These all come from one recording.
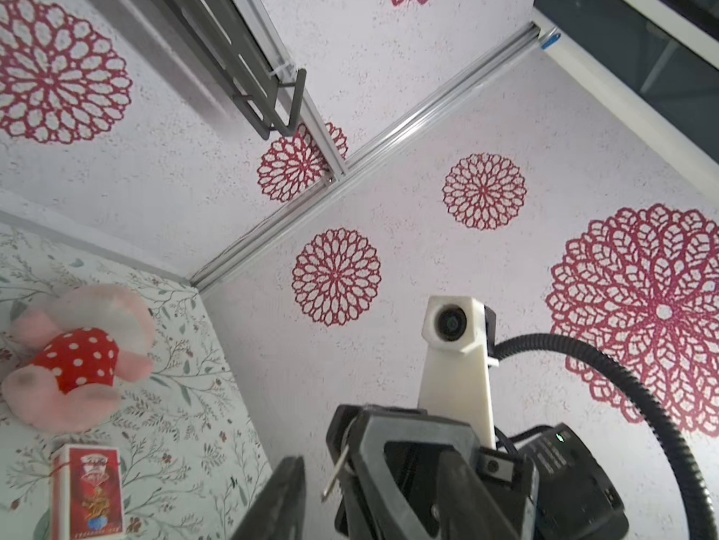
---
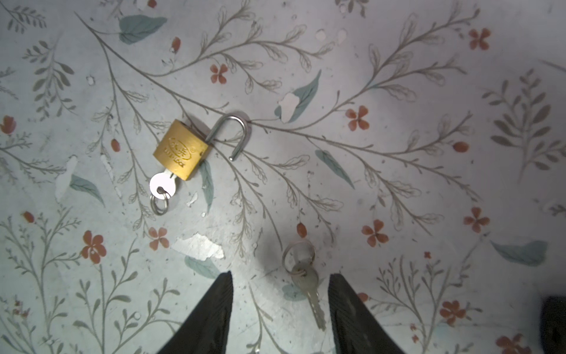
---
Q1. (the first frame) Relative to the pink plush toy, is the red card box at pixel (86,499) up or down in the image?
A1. Down

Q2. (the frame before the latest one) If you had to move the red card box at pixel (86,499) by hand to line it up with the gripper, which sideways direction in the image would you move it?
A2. Right

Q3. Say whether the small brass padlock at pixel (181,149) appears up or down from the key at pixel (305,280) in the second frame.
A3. Up

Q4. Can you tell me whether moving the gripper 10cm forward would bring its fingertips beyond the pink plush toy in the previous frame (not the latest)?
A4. Nope

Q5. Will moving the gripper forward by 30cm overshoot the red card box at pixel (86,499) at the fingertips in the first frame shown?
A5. Yep

